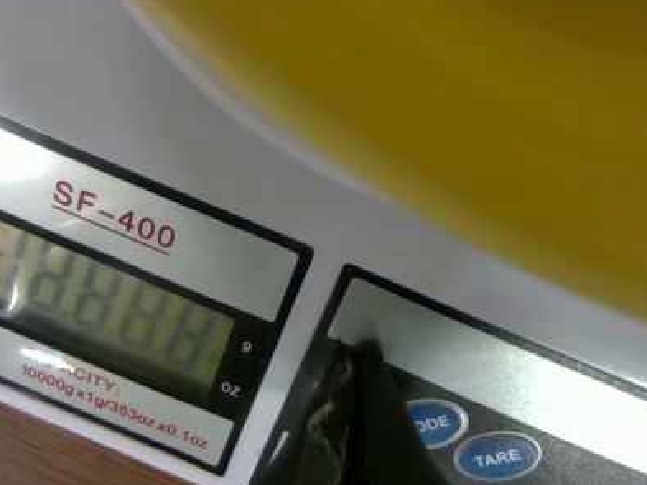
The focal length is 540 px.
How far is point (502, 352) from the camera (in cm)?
9.0
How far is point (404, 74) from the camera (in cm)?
8.0
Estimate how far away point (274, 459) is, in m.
0.104
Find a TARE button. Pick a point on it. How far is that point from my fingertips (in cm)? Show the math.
Where the fingertips would meet: pixel (363, 387), depth ≈ 9.5 cm
TARE button: pixel (494, 457), depth ≈ 9.7 cm
Forward = object depth − fingertip depth = 9.7 − 9.5 = 0.2 cm
Right of the fingertips ≈ 2.4 cm
Down from the fingertips ≈ 1.4 cm
Straight-line distance = √(forward² + right² + down²) = √(0.2² + 2.4² + 1.4²) = 2.8 cm
